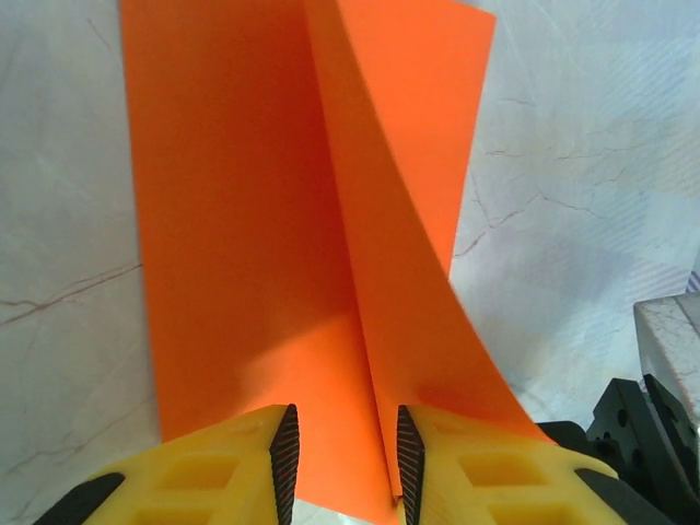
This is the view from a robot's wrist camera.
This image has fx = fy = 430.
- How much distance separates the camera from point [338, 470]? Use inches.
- around 5.3 in
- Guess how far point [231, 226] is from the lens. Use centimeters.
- around 8.7 cm
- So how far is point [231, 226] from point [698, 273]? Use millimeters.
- around 650 mm
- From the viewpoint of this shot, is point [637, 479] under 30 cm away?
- yes
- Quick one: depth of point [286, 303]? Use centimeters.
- around 10.2 cm
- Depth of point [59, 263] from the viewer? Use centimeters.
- around 6.9 cm
